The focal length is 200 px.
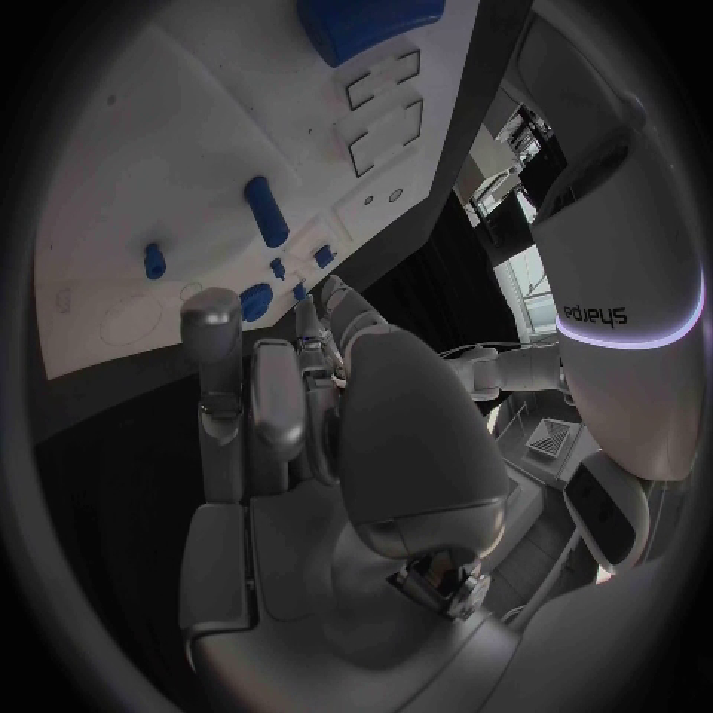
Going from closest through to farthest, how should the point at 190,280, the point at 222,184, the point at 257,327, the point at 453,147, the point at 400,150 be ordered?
the point at 222,184 → the point at 190,280 → the point at 400,150 → the point at 453,147 → the point at 257,327

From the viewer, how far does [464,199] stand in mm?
1251

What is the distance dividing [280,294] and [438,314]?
138.6 centimetres

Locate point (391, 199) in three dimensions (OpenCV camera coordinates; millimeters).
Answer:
(55, -173, 241)

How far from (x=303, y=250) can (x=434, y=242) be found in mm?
1468

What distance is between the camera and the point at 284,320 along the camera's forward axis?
445 millimetres

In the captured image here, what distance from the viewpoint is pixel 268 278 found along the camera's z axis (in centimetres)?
24.2

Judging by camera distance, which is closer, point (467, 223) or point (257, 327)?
point (257, 327)

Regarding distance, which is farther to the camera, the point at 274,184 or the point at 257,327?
the point at 257,327

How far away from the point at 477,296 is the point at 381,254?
124.1 cm

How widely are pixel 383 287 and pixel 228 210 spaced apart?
1.472m

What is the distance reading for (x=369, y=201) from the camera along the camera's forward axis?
215 millimetres

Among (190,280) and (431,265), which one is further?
(431,265)

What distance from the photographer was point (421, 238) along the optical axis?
59.4 centimetres

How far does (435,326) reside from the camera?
145.1 cm

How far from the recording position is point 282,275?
224 millimetres

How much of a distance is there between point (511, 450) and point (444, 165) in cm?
321.2

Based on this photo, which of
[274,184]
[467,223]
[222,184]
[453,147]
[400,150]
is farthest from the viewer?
[467,223]

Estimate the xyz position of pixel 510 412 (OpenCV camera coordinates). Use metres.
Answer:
(2.688, 0.777, 2.687)

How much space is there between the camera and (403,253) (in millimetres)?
630

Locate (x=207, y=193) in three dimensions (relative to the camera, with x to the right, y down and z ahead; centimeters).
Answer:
(-8.2, -7.4, 8.1)

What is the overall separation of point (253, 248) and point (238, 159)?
0.100 m

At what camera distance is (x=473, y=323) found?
4.491 ft
